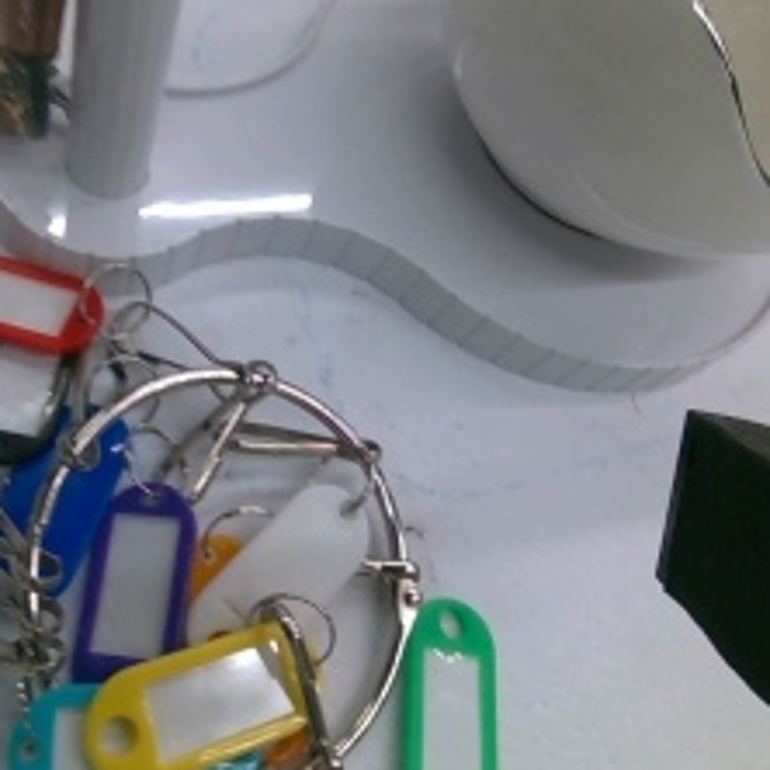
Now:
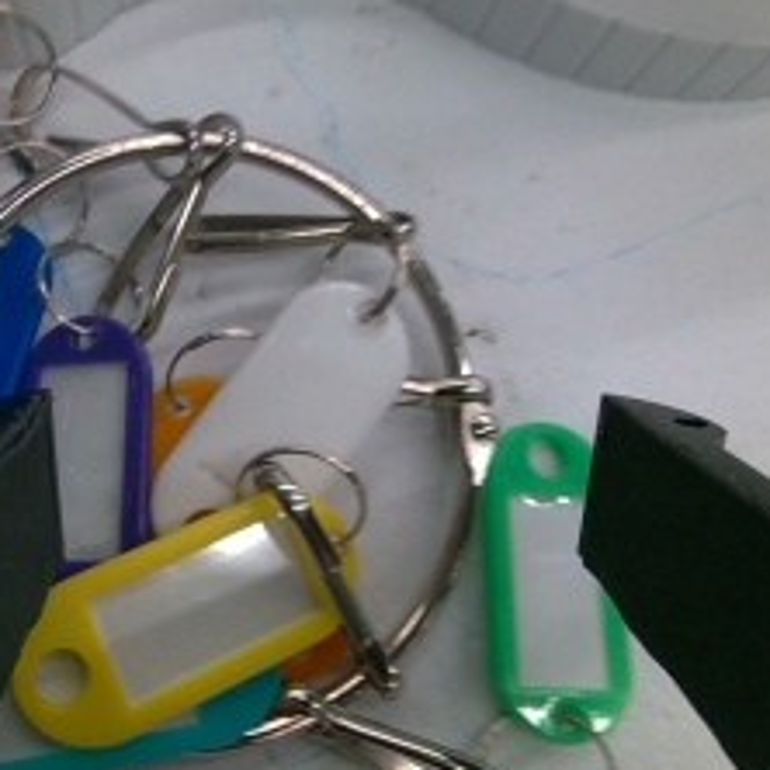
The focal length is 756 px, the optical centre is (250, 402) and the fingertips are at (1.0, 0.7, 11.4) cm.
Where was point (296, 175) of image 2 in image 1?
[306, 407]
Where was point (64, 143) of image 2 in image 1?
[149, 358]
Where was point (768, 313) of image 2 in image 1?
[606, 542]
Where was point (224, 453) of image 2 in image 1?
[240, 593]
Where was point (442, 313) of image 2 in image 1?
[390, 513]
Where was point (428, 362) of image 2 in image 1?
[379, 547]
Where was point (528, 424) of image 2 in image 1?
[441, 599]
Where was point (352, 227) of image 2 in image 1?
[339, 447]
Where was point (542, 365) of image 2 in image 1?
[454, 558]
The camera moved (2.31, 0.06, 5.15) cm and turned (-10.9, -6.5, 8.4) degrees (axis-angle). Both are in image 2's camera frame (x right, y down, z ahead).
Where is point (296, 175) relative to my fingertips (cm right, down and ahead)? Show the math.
In image 1: (306, 407)
Lens distortion: small
Without the rotation = (306, 407) rotated by (10.9, 6.5, -8.4) degrees = (384, 246)
Parallax in x = 384 − 296 = 88 px
Pixels from centre = 384 − 250 = 134 px
Depth = (focal length × move right − pixels from centre × move ahead) / parallax = (756 × 2.31 − 134 × 5.15) / 88 = (1746.36 − 690.1) / 88 = 1056.26 / 88 = 12.0 cm
Right of the camera = (x − centre x) × depth / focal length = (296 − 250) × 12.0 / 756 = 0.7 cm
Down from the camera = (y − centre y) × depth / focal length = (175 − 402) × 12.0 / 756 = -3.6 cm
Offset = (right, down, depth) − fingertips = (0.7, -3.6, 12.0) − (1.0, 0.7, 11.4) = (-0.3, -4.3, 0.6) cm
Between the fingers? no
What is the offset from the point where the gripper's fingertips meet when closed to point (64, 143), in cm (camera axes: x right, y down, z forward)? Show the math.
In image 1: (149, 358)
Lens distortion: small
Without the rotation = (149, 358) rotated by (10.9, 6.5, -8.4) degrees = (218, 221)
Parallax in x = 218 − 64 = 154 px
Pixels from centre = 218 − 250 = -32 px
Depth = (focal length × move right − pixels from centre × move ahead) / parallax = (756 × 2.31 − (-32) × 5.15) / 154 = (1746.36 − (-164.8)) / 154 = 1911.16 / 154 = 12.4 cm
Right of the camera = (x − centre x) × depth / focal length = (64 − 250) × 12.4 / 756 = -3.1 cm
Down from the camera = (y − centre y) × depth / focal length = (143 − 402) × 12.4 / 756 = -4.2 cm
Offset = (right, down, depth) − fingertips = (-3.1, -4.2, 12.4) − (1.0, 0.7, 11.4) = (-4.1, -4.9, 1.0) cm
Between the fingers? no
